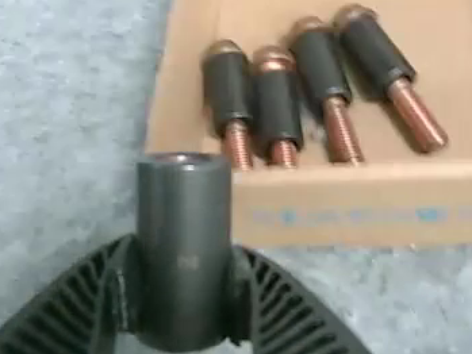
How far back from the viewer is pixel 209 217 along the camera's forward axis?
119 millimetres

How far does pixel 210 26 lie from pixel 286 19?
0.118 ft

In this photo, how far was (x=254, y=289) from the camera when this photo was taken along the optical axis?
0.113 m

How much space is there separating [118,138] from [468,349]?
0.163m

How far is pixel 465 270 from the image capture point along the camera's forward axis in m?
0.207

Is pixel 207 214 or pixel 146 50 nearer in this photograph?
pixel 207 214

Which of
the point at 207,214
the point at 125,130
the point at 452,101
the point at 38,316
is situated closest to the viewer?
the point at 38,316

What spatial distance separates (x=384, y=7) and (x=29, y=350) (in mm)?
232

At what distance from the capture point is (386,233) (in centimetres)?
20.7

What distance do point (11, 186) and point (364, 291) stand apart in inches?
6.38

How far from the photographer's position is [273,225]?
0.209 m

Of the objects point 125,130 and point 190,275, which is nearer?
point 190,275

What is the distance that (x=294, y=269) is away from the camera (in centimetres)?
22.1

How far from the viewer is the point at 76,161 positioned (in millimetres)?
272

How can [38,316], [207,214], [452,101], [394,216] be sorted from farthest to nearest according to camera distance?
[452,101] → [394,216] → [207,214] → [38,316]

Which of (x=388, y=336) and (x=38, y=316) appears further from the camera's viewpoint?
(x=388, y=336)

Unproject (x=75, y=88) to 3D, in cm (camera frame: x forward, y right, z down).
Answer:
(29.7, -8.0, -4.4)

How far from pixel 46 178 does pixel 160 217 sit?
0.170 m

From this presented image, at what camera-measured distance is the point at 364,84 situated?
0.256m

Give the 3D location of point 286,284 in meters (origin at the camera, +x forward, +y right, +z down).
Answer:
(0.115, 0.009, 0.020)

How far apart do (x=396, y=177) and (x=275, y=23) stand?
0.444ft

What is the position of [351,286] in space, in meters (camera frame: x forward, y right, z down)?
(0.213, 0.039, 0.038)

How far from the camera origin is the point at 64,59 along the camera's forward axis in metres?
0.310
